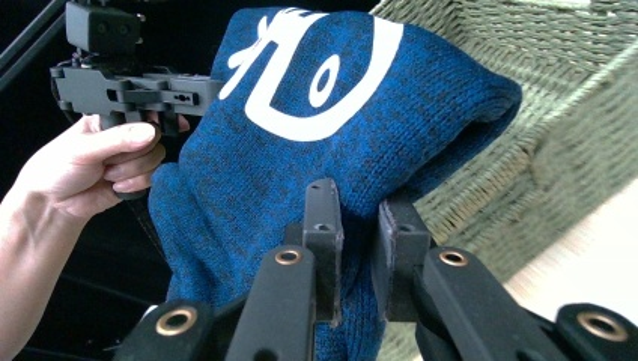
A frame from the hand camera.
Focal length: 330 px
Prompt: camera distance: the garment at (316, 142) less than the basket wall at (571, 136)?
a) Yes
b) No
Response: a

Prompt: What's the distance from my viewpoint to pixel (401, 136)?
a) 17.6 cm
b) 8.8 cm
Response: b

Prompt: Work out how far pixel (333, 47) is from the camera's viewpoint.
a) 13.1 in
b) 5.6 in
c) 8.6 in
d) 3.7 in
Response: b

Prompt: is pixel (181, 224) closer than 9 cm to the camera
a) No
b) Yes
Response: a

